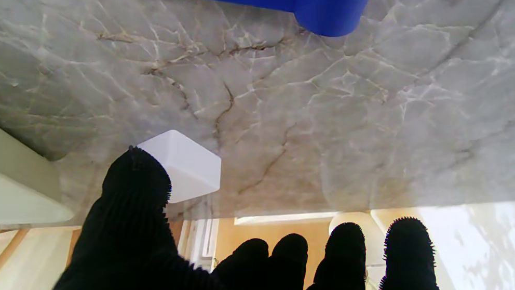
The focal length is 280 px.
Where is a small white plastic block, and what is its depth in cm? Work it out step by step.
Location: (191, 164)
Endpoints: (167, 131), (203, 195)
Apparent size = √((203 − 167)² + (195 − 131)²) = 73 px
Physical size ≈ 6.1 cm
Depth = focal length × physical size ÷ apparent size = 280 × 6.1 ÷ 73 = 23.4 cm
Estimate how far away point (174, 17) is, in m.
0.133
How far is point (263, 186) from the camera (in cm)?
30.9
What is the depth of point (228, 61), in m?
0.157
